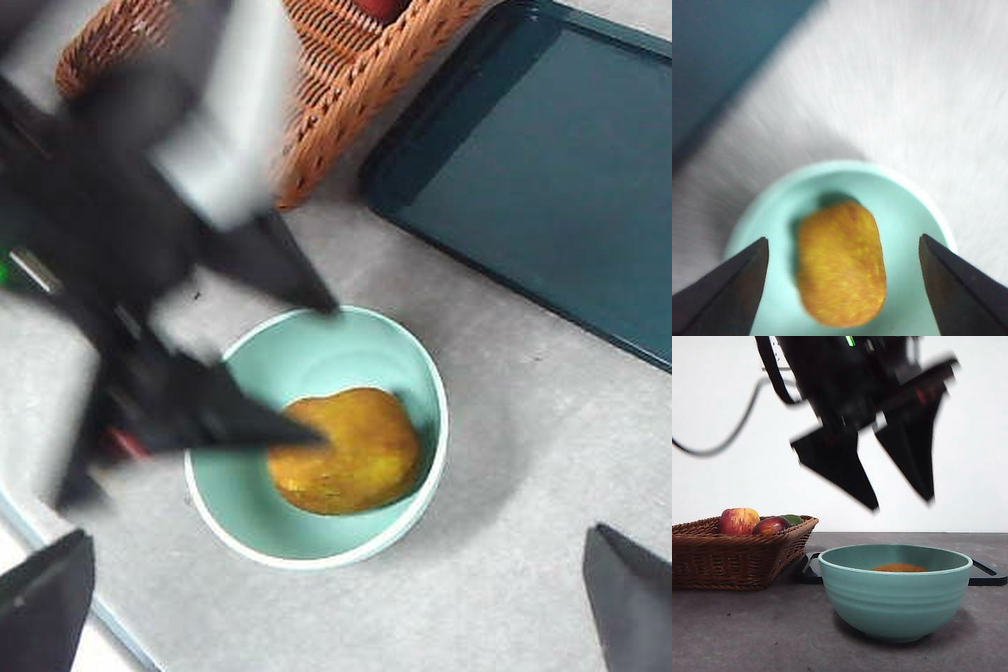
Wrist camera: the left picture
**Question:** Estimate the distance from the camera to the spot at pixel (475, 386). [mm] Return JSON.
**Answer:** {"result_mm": 390}

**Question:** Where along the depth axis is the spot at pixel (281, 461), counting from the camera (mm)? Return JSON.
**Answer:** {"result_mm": 351}

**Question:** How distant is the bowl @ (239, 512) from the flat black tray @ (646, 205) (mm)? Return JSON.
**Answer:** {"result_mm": 249}

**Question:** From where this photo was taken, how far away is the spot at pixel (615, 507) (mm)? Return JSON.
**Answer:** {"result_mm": 346}

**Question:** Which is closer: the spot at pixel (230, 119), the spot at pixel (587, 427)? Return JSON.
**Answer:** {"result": "spot at pixel (230, 119)"}

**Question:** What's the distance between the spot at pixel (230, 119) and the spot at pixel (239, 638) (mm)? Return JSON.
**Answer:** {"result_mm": 266}

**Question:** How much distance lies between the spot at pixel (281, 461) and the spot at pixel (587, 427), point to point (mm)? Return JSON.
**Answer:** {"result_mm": 140}

